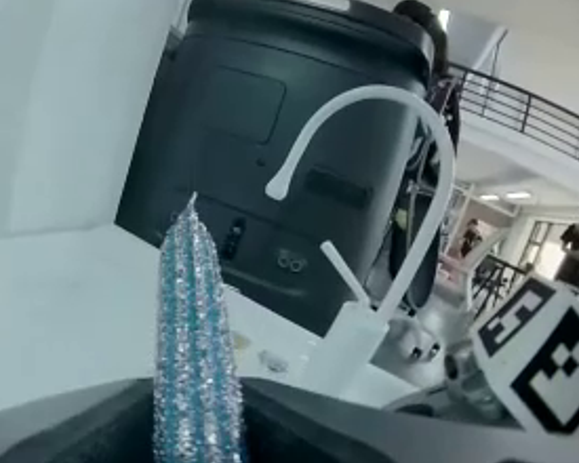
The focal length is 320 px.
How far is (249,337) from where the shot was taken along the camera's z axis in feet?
1.375

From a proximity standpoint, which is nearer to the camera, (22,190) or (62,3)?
(62,3)

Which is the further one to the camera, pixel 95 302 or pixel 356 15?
pixel 356 15

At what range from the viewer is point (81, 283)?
39.4 cm

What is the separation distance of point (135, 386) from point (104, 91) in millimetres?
490

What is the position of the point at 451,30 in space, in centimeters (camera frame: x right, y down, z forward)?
(293.8, -325.2, 484.1)

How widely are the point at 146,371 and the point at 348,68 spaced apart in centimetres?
59.8

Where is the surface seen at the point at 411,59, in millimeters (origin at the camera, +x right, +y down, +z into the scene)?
(243, -310, 560)

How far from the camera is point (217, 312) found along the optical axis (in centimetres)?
9.6

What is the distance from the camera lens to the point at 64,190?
0.410 m

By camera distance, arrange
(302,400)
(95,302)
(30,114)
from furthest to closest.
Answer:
(95,302)
(30,114)
(302,400)

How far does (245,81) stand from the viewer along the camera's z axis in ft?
1.849

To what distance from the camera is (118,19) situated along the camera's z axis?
37.7 cm

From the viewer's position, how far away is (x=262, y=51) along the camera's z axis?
0.552 meters

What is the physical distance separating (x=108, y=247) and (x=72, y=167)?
14.9 cm

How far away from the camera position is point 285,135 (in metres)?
0.581

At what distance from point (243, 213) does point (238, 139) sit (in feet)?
0.468

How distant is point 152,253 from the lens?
0.488 metres

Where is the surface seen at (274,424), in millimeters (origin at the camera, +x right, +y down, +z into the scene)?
(-1, 51, 78)

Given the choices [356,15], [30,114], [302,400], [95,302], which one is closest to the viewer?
[302,400]

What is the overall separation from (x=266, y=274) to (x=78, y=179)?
39.4cm

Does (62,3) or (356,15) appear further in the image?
(356,15)

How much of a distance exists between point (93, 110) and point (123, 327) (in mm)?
344
